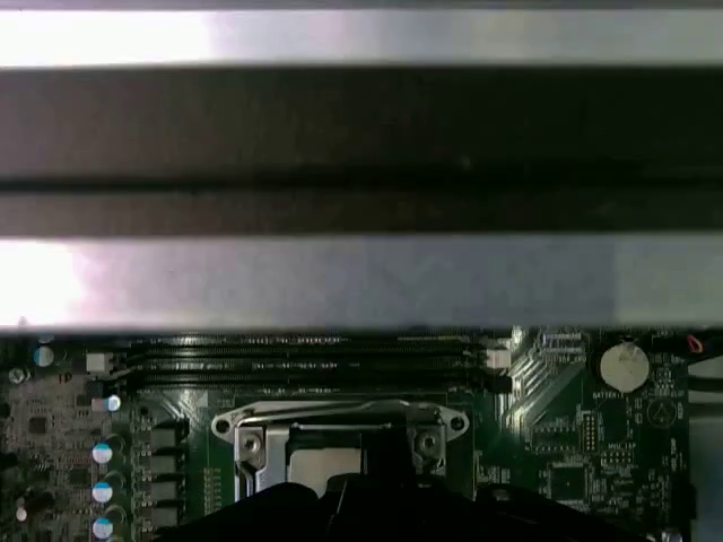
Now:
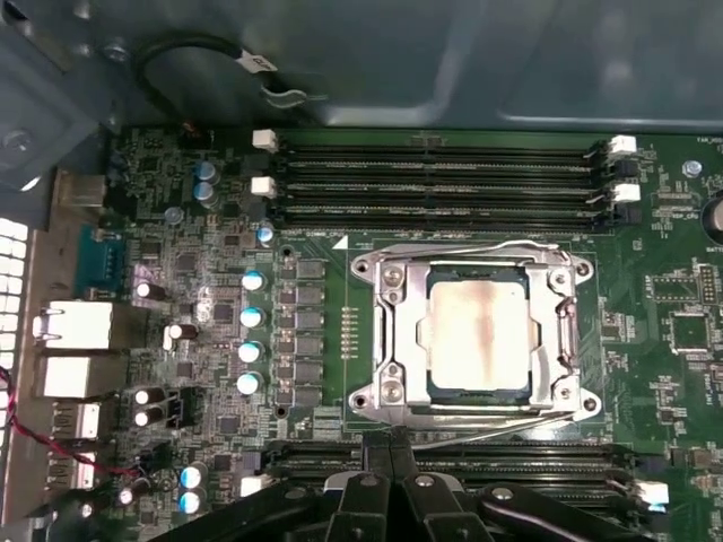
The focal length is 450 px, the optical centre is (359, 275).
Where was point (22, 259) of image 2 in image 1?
out of view
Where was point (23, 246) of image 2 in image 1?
out of view
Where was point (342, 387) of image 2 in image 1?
out of view
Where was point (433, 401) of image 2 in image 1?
out of view
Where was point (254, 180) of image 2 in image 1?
[89, 358]
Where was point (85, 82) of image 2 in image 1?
out of view
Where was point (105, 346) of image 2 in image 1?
out of view
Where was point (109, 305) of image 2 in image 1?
out of view
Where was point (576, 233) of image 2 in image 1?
[452, 384]
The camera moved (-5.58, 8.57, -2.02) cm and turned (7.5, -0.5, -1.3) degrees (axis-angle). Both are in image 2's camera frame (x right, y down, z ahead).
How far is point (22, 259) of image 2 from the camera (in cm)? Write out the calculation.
Match in image 1: out of view, so can't triangulate
Depth by eye ≈ 15.1 cm
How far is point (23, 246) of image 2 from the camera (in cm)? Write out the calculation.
Match in image 1: out of view, so can't triangulate
Depth by eye ≈ 15.1 cm
